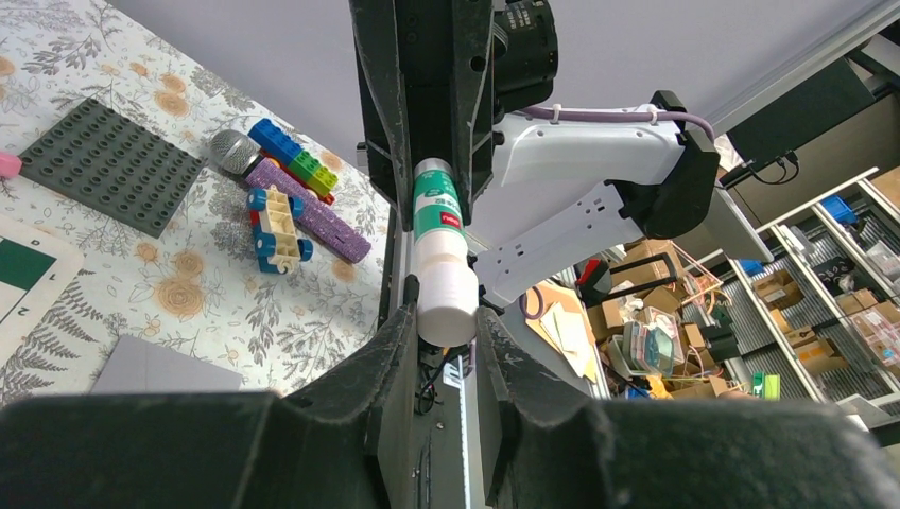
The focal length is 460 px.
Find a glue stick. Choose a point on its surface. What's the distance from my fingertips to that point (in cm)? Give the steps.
Where the fingertips would meet: pixel (445, 317), depth ≈ 14.9 cm
Glue stick: pixel (448, 280), depth ≈ 14.6 cm
Ahead = object depth - fingertip depth = 14.6 - 14.9 = -0.3 cm
Right of the fingertips ≈ 0.1 cm
Down from the fingertips ≈ -1.2 cm
Straight-line distance = √(ahead² + right² + down²) = √((-0.3)² + 0.1² + (-1.2)²) = 1.2 cm
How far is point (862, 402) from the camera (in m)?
2.69
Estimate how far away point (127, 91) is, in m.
0.54
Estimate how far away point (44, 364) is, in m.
0.35
